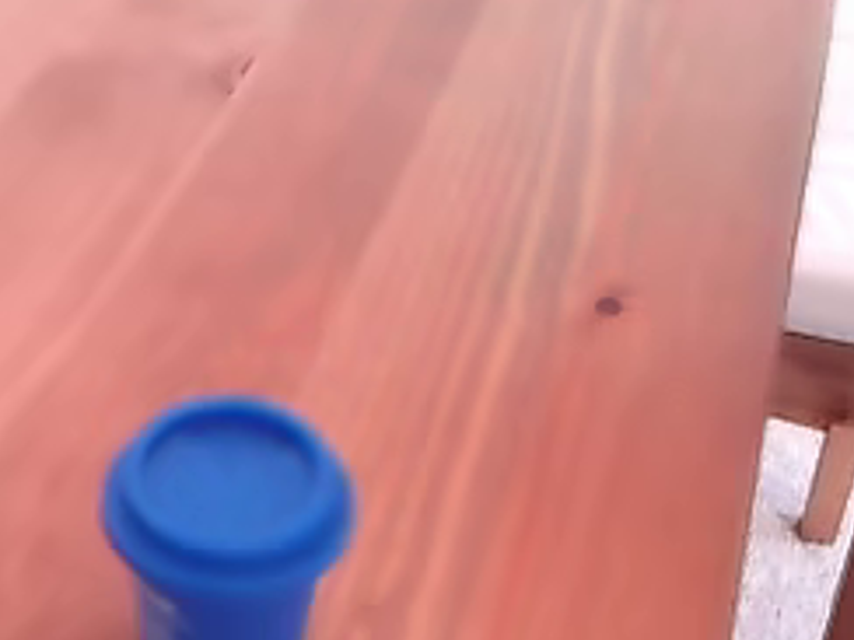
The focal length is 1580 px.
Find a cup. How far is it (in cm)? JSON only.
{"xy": [229, 508], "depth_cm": 22.5}
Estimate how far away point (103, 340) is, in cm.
31.1
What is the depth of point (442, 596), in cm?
26.8
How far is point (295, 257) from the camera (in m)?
0.334
